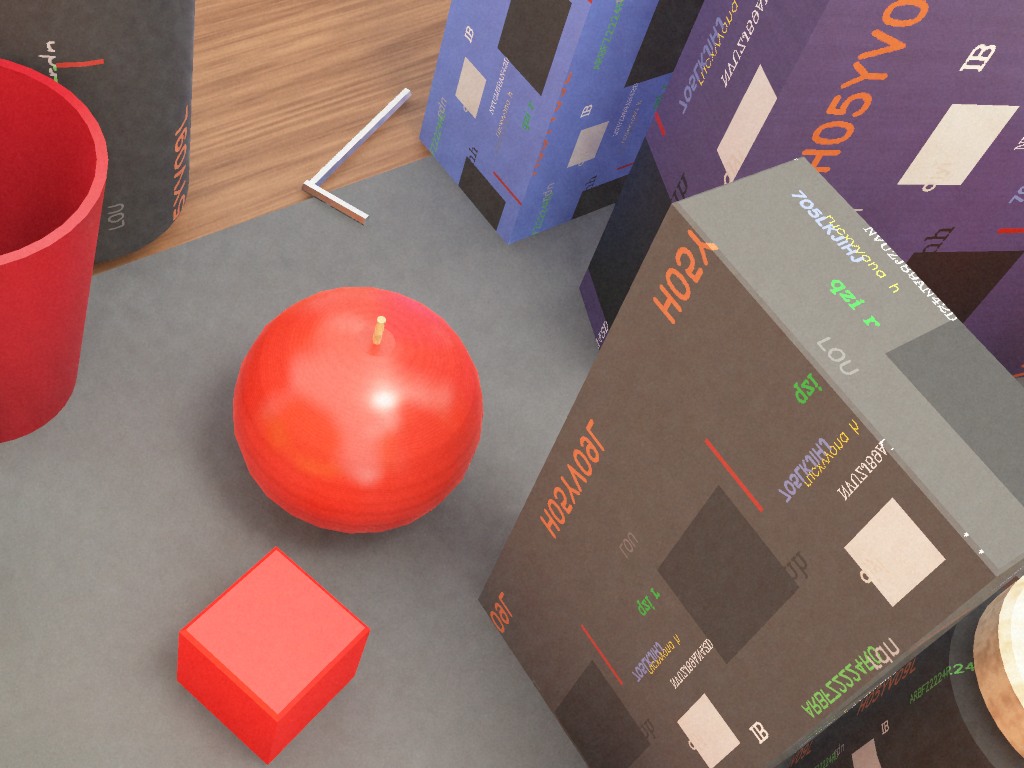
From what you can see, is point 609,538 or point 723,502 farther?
point 609,538

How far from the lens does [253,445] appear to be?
35.6cm

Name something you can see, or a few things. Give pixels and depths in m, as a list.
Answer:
- cube (270, 653): 0.327 m

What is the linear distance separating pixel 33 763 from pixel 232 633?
0.218 ft

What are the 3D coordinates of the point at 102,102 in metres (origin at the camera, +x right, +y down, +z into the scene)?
(-0.126, -0.087, 0.371)

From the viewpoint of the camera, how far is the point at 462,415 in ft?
1.185

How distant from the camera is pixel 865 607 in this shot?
240mm

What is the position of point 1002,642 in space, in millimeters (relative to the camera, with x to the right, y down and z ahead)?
(115, 60, 282)

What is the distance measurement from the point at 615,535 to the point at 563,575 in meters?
0.036

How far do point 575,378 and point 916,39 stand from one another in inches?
7.04

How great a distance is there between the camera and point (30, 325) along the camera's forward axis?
336 mm

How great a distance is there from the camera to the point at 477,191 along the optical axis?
0.490 meters

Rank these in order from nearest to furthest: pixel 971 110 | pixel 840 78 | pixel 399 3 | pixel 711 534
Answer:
1. pixel 711 534
2. pixel 840 78
3. pixel 971 110
4. pixel 399 3

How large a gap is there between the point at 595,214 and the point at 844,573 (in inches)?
11.51

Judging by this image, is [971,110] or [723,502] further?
[971,110]

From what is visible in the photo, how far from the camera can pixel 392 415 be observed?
34.6 cm

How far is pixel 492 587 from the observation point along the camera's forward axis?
379 mm

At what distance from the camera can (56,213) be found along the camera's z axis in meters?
0.374
